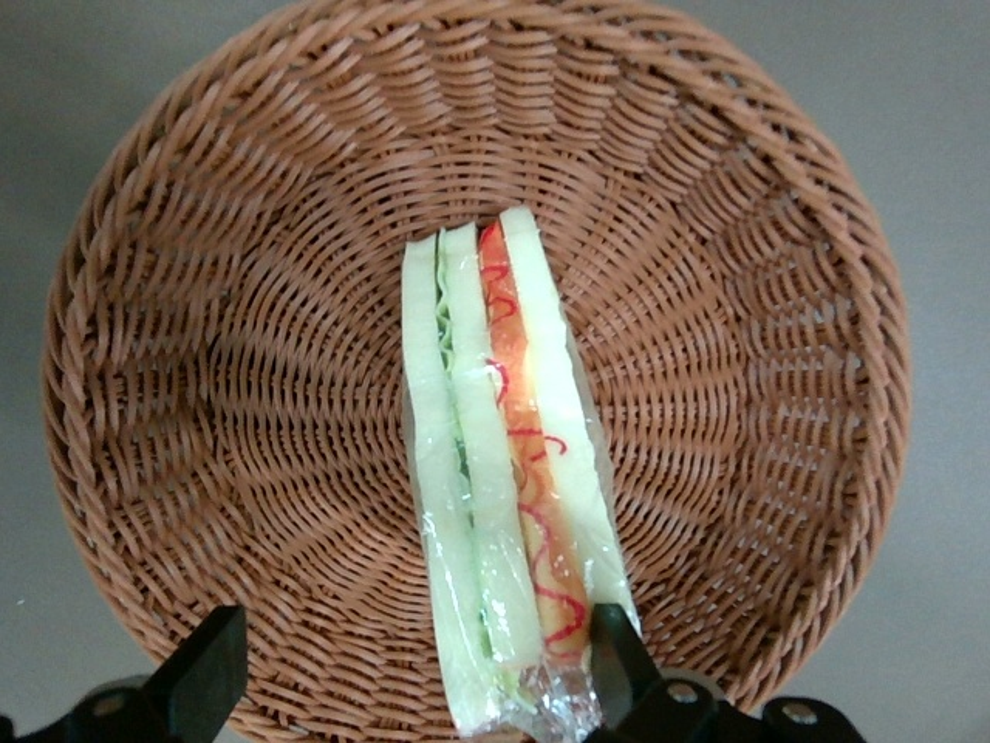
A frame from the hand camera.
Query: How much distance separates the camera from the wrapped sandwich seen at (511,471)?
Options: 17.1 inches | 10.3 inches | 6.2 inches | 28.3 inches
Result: 6.2 inches
